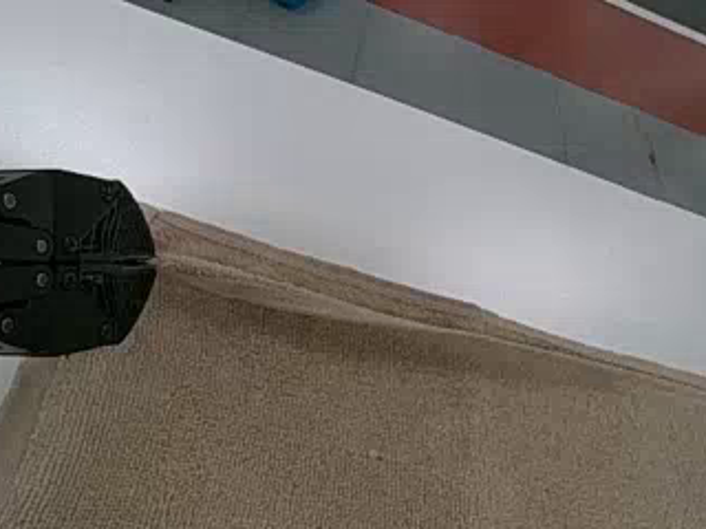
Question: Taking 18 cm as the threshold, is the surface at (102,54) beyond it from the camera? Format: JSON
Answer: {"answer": true}

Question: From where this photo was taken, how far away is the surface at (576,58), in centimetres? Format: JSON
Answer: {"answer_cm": 221.2}

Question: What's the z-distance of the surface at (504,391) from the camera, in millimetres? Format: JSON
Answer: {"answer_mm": 270}

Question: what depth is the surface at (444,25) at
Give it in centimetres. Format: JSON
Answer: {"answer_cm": 199.9}

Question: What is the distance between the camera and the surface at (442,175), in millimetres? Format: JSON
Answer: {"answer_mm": 342}

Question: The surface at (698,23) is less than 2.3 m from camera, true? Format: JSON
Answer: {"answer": false}

